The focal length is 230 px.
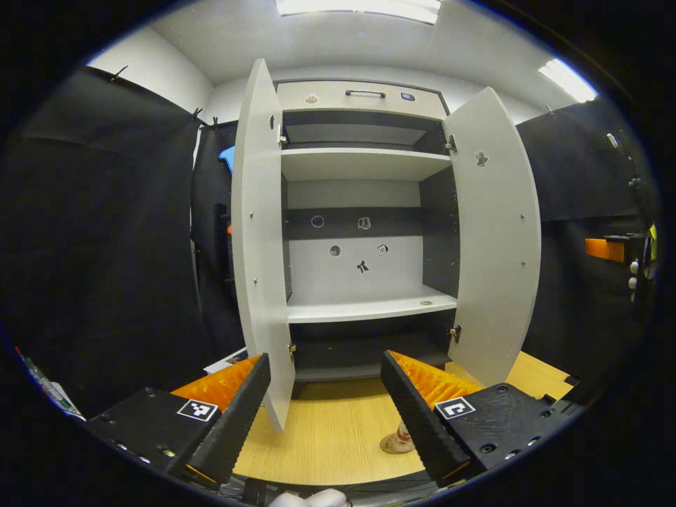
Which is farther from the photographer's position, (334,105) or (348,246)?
(348,246)

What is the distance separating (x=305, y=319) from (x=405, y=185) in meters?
0.613

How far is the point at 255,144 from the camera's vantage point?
27.1cm

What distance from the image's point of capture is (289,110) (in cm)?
46.3

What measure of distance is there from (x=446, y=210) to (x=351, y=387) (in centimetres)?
66.5

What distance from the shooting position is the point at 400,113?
478 millimetres

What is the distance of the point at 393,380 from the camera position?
0.116 m

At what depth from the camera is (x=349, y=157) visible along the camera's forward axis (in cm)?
52.3

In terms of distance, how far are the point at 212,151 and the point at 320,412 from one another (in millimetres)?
1313

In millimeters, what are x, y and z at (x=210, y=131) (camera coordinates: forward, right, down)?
(892, -671, -751)

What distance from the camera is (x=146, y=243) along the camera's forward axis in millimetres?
626

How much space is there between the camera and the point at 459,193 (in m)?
0.508

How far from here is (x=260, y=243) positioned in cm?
31.0

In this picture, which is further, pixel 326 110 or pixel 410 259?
pixel 410 259

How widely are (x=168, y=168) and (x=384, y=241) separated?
0.952 meters

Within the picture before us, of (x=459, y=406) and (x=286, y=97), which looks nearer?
(x=459, y=406)

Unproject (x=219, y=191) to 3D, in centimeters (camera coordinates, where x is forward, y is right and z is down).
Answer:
(93.4, -56.4, -34.3)
